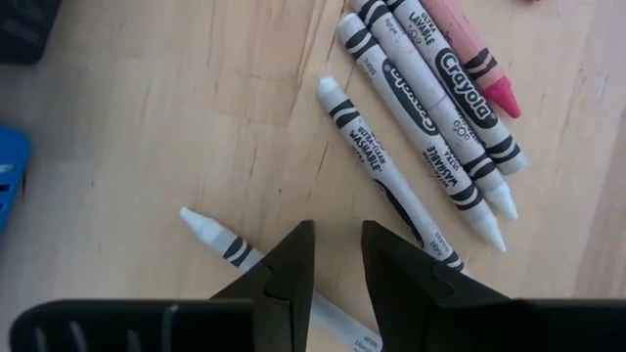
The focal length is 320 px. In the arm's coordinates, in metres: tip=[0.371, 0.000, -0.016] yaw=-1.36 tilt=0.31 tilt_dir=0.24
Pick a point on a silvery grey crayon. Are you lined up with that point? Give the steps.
Silvery grey crayon: pixel (414, 19)
Going straight down, the gripper lands at: (342, 231)
Error right in the image ≈ 0.022 m
Error up in the image ≈ 0.068 m
Image right, in the arm's axes = (cos(yaw), sin(yaw)) = (cos(-1.36), sin(-1.36)) = (0.209, -0.978)
Image up, in the arm's axes = (-sin(yaw), cos(yaw)) = (0.978, 0.209)
Move = error right × image right + error up × image up = 0.022 × (0.209, -0.978) + 0.068 × (0.978, 0.209) = (0.071, -0.007) m
Goal = tip + move = (0.371, 0.000) + (0.071, -0.007) = (0.442, -0.007) m
Distance to move = √(0.071² + (-0.007)²) = 0.071 m
Lined up (within 0.02 m)? 0.071 ≥ 0.02, so no
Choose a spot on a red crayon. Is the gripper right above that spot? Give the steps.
Red crayon: pixel (479, 62)
Going straight down, the gripper lands at: (342, 231)
Error right in the image ≈ 0.043 m
Error up in the image ≈ 0.055 m
Image right, in the arm's axes = (cos(yaw), sin(yaw)) = (cos(-1.36), sin(-1.36)) = (0.209, -0.978)
Image up, in the arm's axes = (-sin(yaw), cos(yaw)) = (0.978, 0.209)
Move = error right × image right + error up × image up = 0.043 × (0.209, -0.978) + 0.055 × (0.978, 0.209) = (0.063, -0.031) m
Goal = tip + move = (0.371, 0.000) + (0.063, -0.031) = (0.434, -0.031) m
Distance to move = √(0.063² + (-0.031)²) = 0.070 m
Lined up (within 0.02 m)? 0.070 ≥ 0.02, so no
